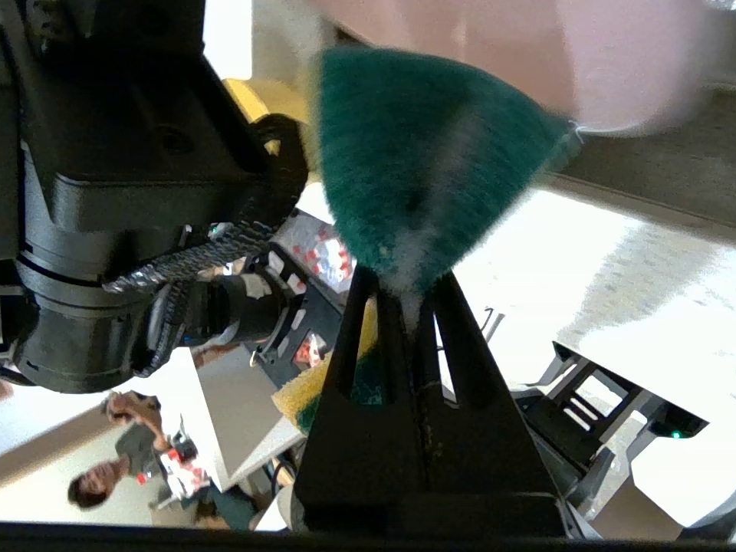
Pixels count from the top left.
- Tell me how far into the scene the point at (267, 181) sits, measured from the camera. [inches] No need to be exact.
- Around 5 in
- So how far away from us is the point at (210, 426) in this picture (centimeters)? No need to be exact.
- Around 151 cm
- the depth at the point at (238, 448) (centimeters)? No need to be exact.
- Around 155 cm
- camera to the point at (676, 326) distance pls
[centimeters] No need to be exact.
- Around 25 cm
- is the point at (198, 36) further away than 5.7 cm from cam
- Yes
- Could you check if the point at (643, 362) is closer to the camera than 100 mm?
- No
